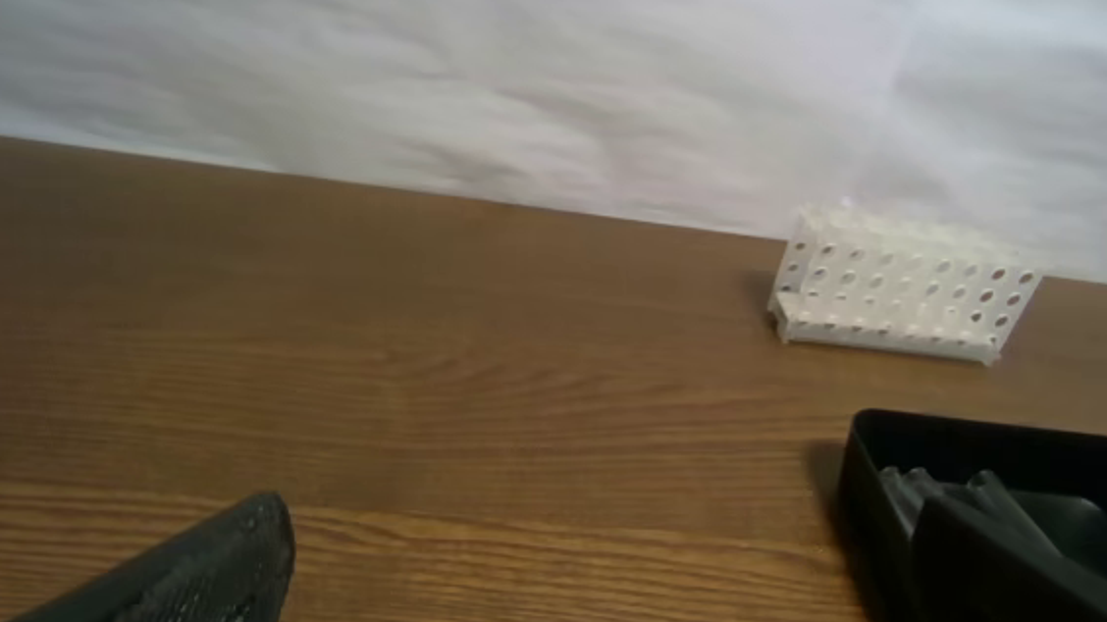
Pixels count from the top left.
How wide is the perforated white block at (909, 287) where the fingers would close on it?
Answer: The perforated white block at (909, 287): about 0.097 m.
